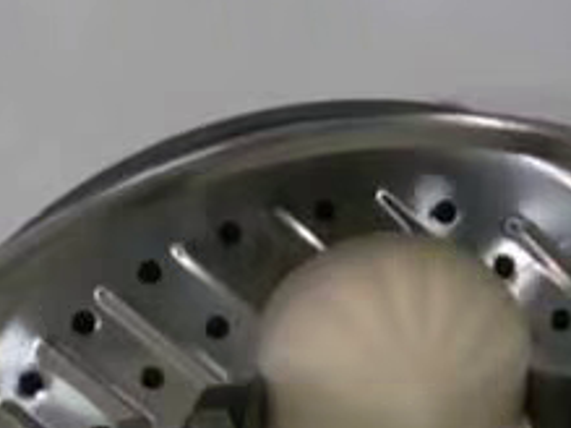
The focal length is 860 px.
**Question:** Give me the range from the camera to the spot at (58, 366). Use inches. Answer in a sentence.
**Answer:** The spot at (58, 366) is at a depth of 9.8 inches.

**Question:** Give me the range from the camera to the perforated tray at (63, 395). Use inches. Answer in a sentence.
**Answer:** The perforated tray at (63, 395) is at a depth of 9.9 inches.

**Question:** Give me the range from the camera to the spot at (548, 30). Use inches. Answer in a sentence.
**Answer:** The spot at (548, 30) is at a depth of 15.4 inches.

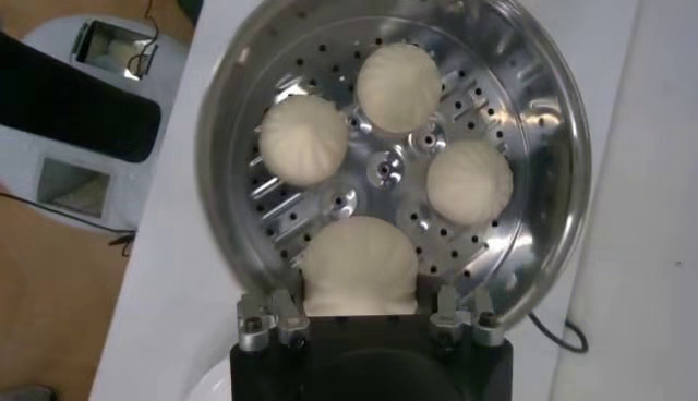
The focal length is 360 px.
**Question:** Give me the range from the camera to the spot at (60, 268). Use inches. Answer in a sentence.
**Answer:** The spot at (60, 268) is at a depth of 44.6 inches.

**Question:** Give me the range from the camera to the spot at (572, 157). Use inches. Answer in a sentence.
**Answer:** The spot at (572, 157) is at a depth of 10.8 inches.

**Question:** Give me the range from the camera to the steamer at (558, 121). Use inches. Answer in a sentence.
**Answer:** The steamer at (558, 121) is at a depth of 11.1 inches.

